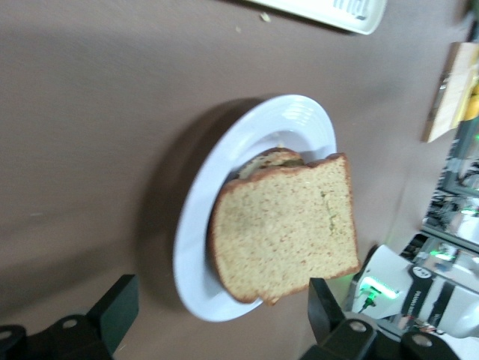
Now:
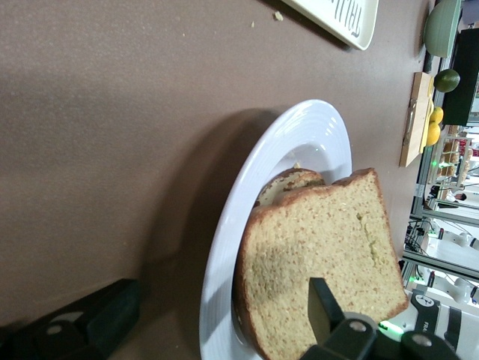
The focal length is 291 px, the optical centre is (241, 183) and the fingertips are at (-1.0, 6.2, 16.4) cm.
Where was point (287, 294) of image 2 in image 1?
[247, 248]
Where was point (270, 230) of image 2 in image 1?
[238, 199]
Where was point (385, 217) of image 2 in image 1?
[350, 196]
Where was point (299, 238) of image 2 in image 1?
[263, 208]
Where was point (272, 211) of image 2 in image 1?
[241, 185]
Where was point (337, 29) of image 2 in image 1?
[333, 19]
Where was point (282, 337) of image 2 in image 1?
[240, 278]
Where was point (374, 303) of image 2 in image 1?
[326, 263]
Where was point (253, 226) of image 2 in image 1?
[224, 196]
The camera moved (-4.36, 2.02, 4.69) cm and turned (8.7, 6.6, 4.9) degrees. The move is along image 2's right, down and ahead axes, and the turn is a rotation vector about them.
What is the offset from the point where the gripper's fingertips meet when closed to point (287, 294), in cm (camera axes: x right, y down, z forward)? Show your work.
Match in image 1: (247, 248)
Lens distortion: small
Without the rotation = (247, 248) rotated by (-8.7, -6.6, -4.9) degrees = (221, 297)
Parallax in x = 221 − 287 = -66 px
Pixels from centre = 221 − 241 = -20 px
Depth = (focal length × move right − pixels from centre × move ahead) ÷ parallax = (291 × (-4.36) − (-20) × 4.69) ÷ (-66) = (-1268.76 − (-93.8)) ÷ (-66) = -1174.96 ÷ (-66) = 17.8 cm
Right of the camera = (x − centre x) × depth ÷ focal length = (287 − 241) × 17.8 ÷ 291 = 2.8 cm
Down from the camera = (y − centre y) × depth ÷ focal length = (294 − 183) × 17.8 ÷ 291 = 6.8 cm
From the fingertips = (right, down, depth) − fingertips = (2.8, 6.8, 17.8) − (-1.0, 6.2, 16.4) = (3.8, 0.6, 1.4) cm
Is that point where the fingertips would close? maybe
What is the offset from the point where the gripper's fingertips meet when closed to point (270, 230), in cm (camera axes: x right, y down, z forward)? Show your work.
Match in image 1: (238, 199)
Lens distortion: small
Without the rotation = (238, 199) rotated by (-8.7, -6.6, -4.9) degrees = (207, 246)
Parallax in x = 207 − 270 = -63 px
Pixels from centre = 207 − 241 = -34 px
Depth = (focal length × move right − pixels from centre × move ahead) ÷ parallax = (291 × (-4.36) − (-34) × 4.69) ÷ (-63) = (-1268.76 − (-159.46)) ÷ (-63) = -1109.3 ÷ (-63) = 17.6 cm
Right of the camera = (x − centre x) × depth ÷ focal length = (270 − 241) × 17.6 ÷ 291 = 1.8 cm
Down from the camera = (y − centre y) × depth ÷ focal length = (230 − 183) × 17.6 ÷ 291 = 2.8 cm
From the fingertips = (right, down, depth) − fingertips = (1.8, 2.8, 17.6) − (-1.0, 6.2, 16.4) = (2.8, -3.4, 1.2) cm
Is that point where the fingertips would close? no
